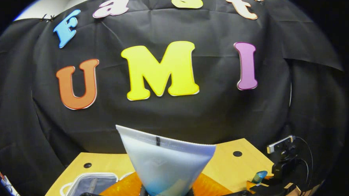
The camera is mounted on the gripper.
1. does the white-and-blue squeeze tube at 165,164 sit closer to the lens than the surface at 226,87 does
yep
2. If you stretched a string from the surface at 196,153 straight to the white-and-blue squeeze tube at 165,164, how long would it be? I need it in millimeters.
The distance is about 20 millimeters.
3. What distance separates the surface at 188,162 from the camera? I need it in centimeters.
The camera is 6.2 centimeters from the surface at 188,162.
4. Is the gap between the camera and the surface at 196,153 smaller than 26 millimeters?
nope
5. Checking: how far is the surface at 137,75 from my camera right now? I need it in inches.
Looks like 22.2 inches.
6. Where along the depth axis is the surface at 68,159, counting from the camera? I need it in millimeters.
Looks like 543 millimeters.
